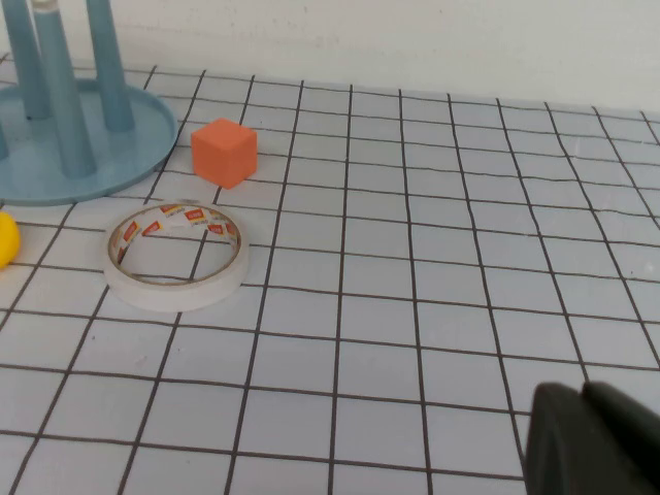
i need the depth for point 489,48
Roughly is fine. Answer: It's 601 mm away.
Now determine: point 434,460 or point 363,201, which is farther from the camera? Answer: The more distant is point 363,201.
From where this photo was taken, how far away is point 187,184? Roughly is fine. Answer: The depth is 482 mm.
